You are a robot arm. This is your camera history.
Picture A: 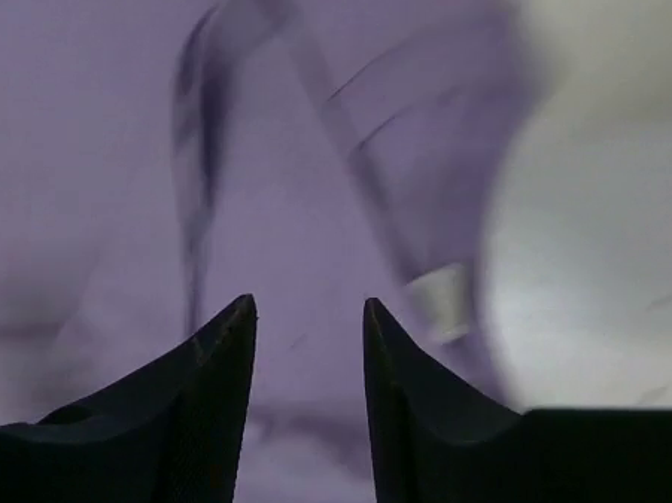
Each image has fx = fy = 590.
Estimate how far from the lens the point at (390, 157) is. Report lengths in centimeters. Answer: 19.7 centimeters
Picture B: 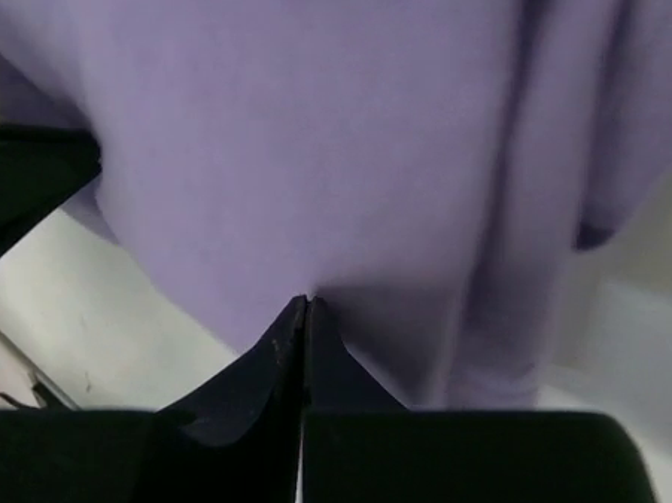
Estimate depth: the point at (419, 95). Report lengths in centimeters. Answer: 12.0 centimeters
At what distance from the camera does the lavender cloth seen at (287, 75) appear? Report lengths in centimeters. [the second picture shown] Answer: 14.2 centimeters
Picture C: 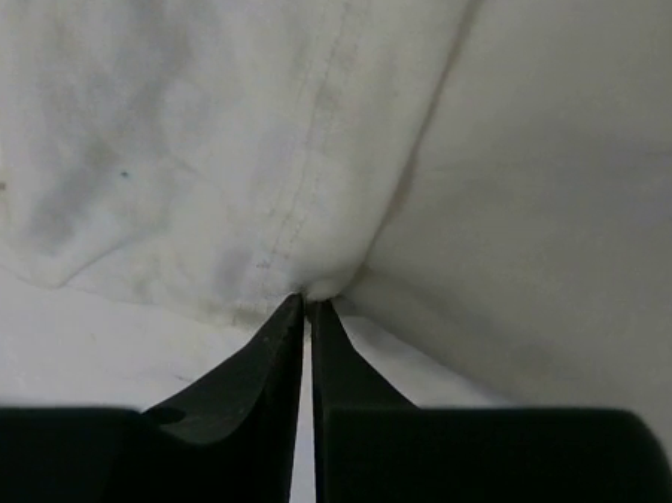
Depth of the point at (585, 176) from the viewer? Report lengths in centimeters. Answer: 9.9 centimeters
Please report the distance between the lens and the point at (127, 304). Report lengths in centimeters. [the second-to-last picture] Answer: 33.6 centimeters
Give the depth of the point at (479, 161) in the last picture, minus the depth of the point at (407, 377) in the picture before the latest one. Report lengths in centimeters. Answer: -5.3 centimeters
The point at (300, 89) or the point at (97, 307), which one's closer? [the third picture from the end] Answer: The point at (300, 89)
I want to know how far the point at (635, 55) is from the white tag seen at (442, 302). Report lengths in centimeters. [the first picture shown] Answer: 10.0 centimeters
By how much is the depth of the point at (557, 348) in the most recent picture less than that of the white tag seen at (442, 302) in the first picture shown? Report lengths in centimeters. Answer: 8.3 centimeters
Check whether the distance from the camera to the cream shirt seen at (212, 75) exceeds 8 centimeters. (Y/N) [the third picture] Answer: Y
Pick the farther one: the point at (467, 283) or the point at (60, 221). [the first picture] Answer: The point at (60, 221)
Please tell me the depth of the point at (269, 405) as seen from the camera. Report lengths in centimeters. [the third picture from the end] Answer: 26.9 centimeters
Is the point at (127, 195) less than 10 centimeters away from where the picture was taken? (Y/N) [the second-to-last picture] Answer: N
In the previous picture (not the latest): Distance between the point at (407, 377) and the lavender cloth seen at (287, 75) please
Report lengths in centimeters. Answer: 8.5 centimeters
